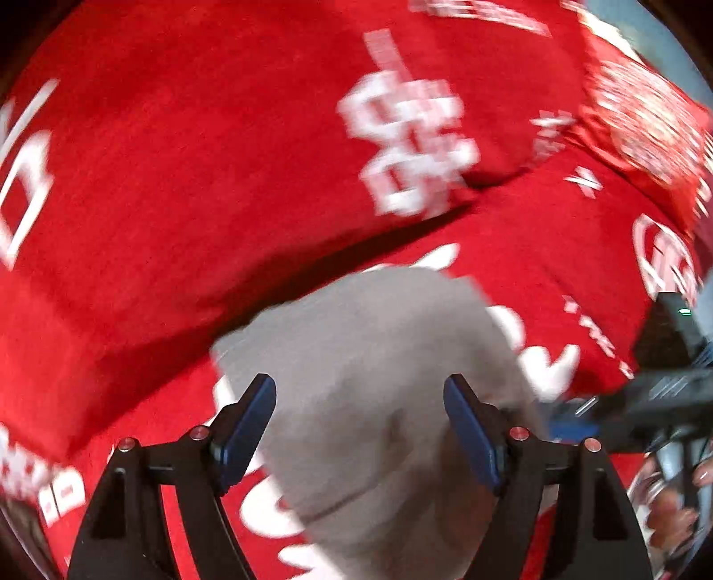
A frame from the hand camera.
For my depth test, please say which of the point at (452, 230) and the point at (183, 263) is the farther object. Reply in plain English. -> Looks like the point at (452, 230).
For my depth test, please say which of the point at (166, 478) and the point at (137, 329) is the farther object. Reply in plain English. -> Looks like the point at (137, 329).
Does the point at (268, 197) sit beyond the 3 inches mark from the camera? -> yes
I want to know how far the point at (403, 454) is from the camera. Reply in plain English. -> The camera is 7.5 inches from the point at (403, 454).
Please tell me the depth of the point at (310, 419) as seen from the camera. Reply in plain English. -> About 8.4 inches.
Determine the distance from the point at (137, 329) to the point at (403, 454). Reply in plain English. -> About 9.7 inches apart.
Taking depth into account, what's the distance between the point at (268, 197) and the point at (166, 478)? Reply in plain English. -> Roughly 7.6 inches in a straight line.
